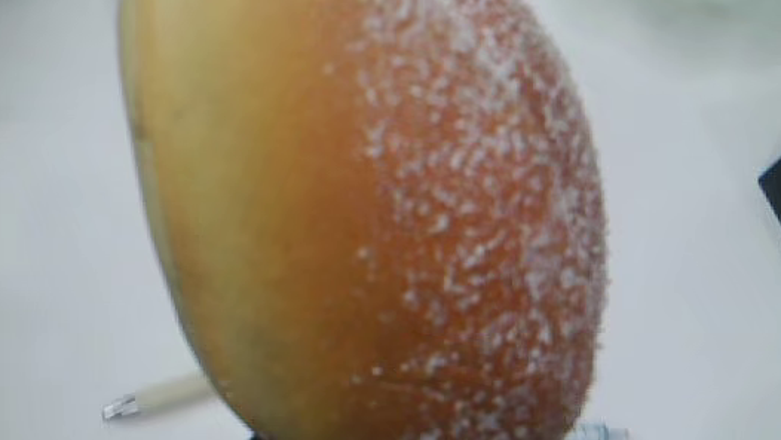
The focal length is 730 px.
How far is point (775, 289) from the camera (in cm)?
41.0
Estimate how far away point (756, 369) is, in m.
0.39
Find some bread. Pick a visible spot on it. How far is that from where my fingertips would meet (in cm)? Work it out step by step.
Where the fingertips would meet: pixel (392, 434), depth ~ 12.1 cm
Bread: pixel (364, 152), depth ~ 7.6 cm
Forward = object depth - fingertip depth = 7.6 - 12.1 = -4.5 cm
Right of the fingertips ~ -0.2 cm
Down from the fingertips ~ -3.9 cm
Straight-line distance = sqrt(forward**2 + right**2 + down**2) = sqrt((-4.5)**2 + (-0.2)**2 + (-3.9)**2) = 6.0 cm
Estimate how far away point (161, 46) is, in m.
0.08
